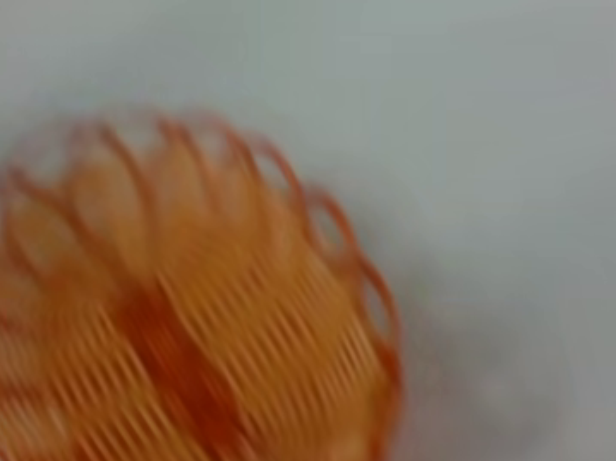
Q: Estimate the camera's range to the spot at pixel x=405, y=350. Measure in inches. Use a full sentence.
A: The picture puts the spot at pixel x=405, y=350 at a depth of 11.8 inches.
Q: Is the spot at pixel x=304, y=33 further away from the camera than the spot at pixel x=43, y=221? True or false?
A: true
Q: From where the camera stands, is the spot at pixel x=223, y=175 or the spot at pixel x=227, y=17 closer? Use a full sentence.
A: Of the spot at pixel x=223, y=175 and the spot at pixel x=227, y=17, the lower depth value goes to the spot at pixel x=223, y=175.
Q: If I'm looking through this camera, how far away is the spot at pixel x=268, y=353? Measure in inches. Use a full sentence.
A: The range from the camera to the spot at pixel x=268, y=353 is 11.8 inches.
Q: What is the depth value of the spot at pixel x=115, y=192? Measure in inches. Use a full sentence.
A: Looking through the camera, the spot at pixel x=115, y=192 is about 13.1 inches away.
